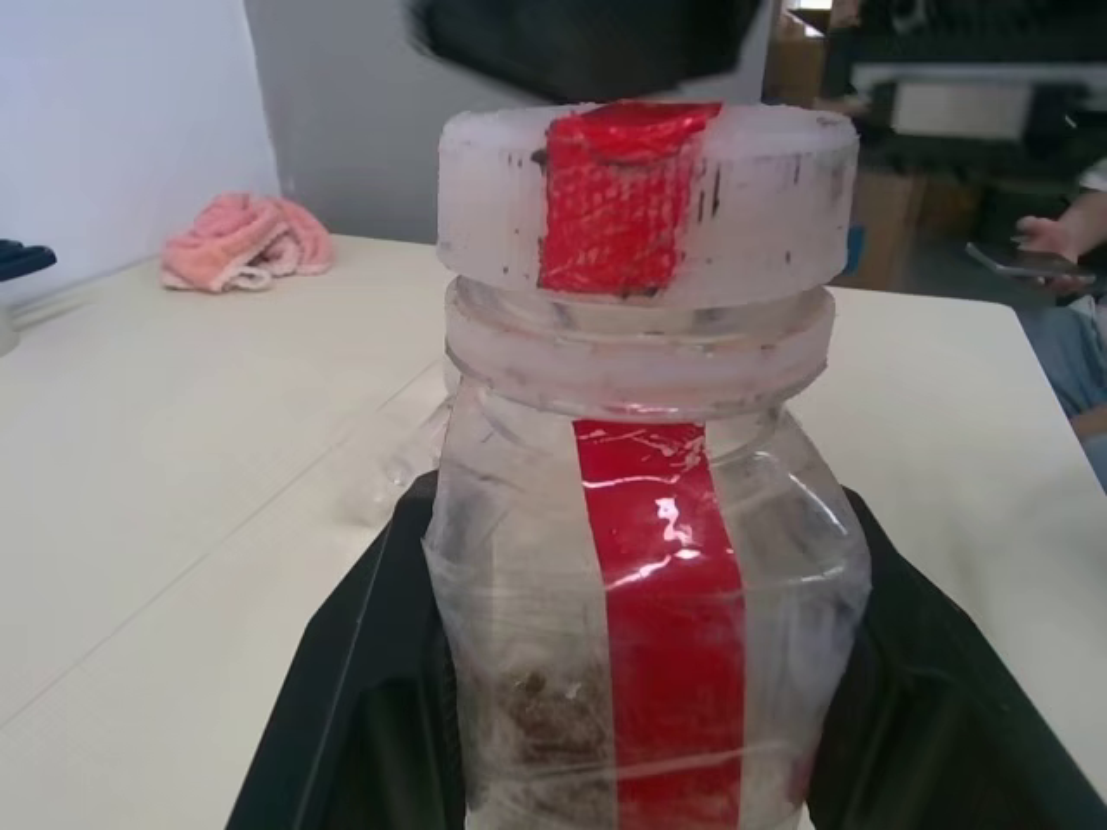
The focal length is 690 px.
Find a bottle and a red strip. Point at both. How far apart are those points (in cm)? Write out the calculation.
Bottle: pixel (647, 557), depth ≈ 5.9 cm
Red strip: pixel (620, 159), depth ≈ 5.5 cm
Gap across the image ≈ 3.3 cm
Depth gap = 5.9 - 5.5 = 0.4 cm
Straight-line distance = √(gap across the image² + depth gap²) = √(3.3² + 0.4²) = 3.3 cm
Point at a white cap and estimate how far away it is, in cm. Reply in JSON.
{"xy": [767, 217], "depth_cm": 5.7}
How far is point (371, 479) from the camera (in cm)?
32.4
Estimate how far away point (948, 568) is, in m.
0.289
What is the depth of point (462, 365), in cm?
6.7
